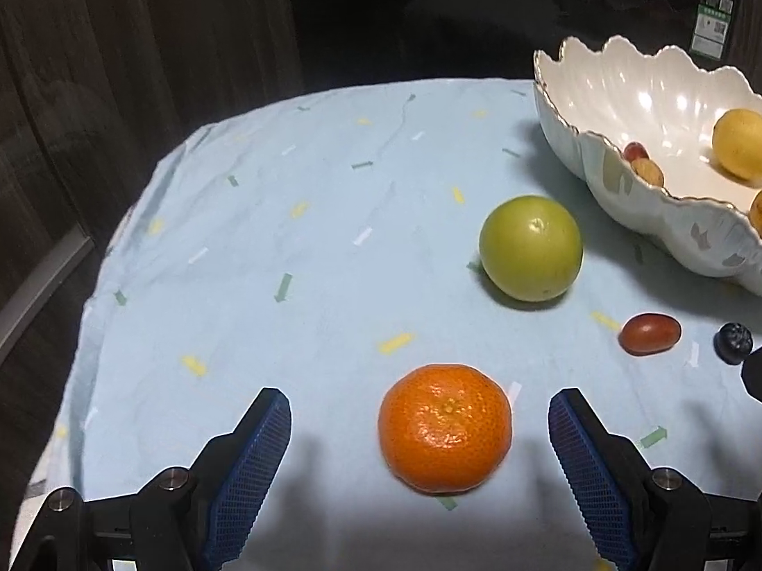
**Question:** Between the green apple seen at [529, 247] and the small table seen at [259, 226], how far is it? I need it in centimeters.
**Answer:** 15.5 cm

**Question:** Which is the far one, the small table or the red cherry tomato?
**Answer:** the small table

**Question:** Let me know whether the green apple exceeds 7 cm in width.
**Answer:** no

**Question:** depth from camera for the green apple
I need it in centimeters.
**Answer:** 17.4 cm

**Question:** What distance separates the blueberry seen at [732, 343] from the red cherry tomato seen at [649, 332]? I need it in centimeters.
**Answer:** 4.9 cm

